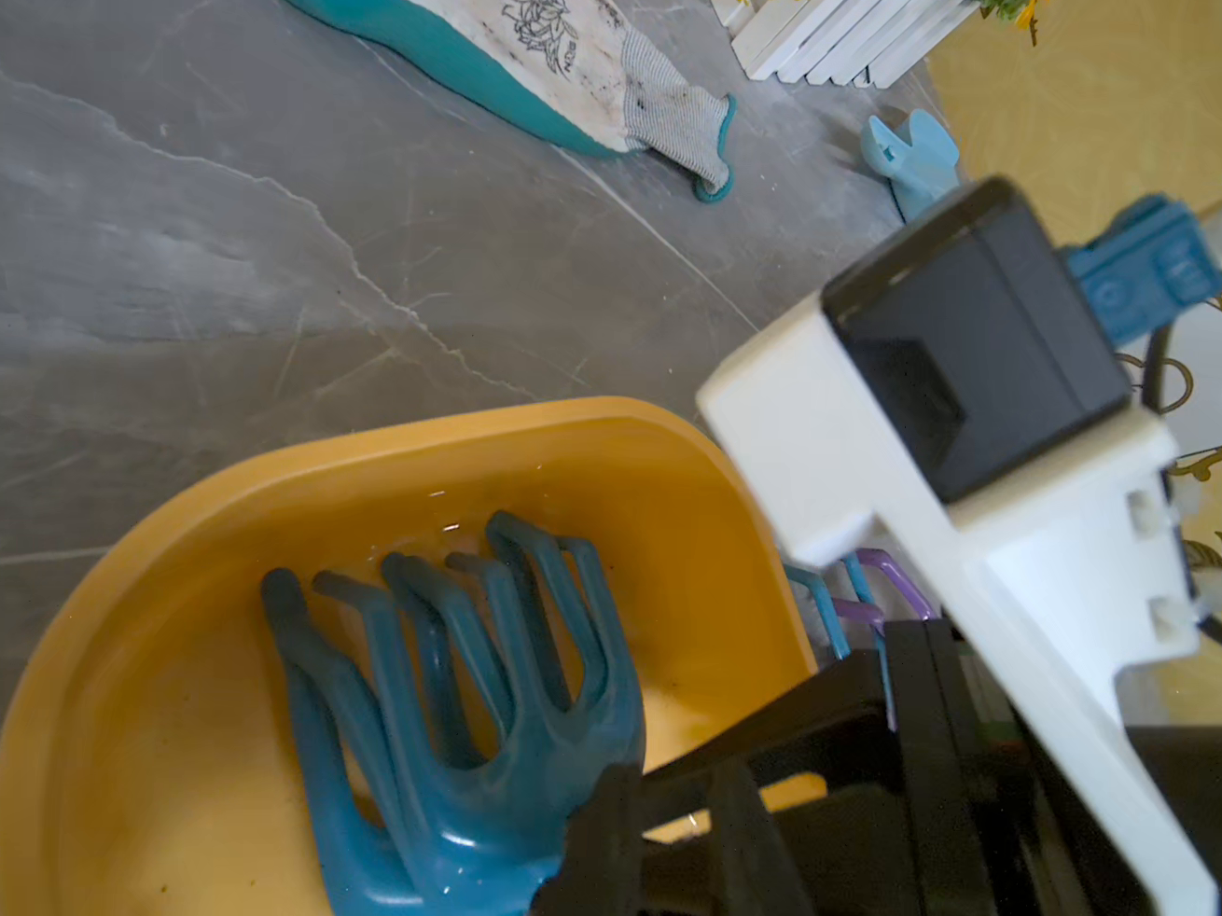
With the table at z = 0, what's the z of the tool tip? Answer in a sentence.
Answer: The tips are 11.1 cm up.
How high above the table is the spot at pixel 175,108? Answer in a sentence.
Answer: It's 0.0 cm up.
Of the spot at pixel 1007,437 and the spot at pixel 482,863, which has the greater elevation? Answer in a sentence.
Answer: It's the spot at pixel 1007,437.
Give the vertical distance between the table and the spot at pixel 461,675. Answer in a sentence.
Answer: Its height is 1.8 cm.
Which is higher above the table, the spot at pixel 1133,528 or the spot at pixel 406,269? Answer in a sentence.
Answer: The spot at pixel 1133,528 is higher.
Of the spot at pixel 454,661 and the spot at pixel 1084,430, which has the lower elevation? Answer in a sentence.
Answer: It's the spot at pixel 454,661.
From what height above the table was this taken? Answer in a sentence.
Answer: The camera is at 19.7 cm.
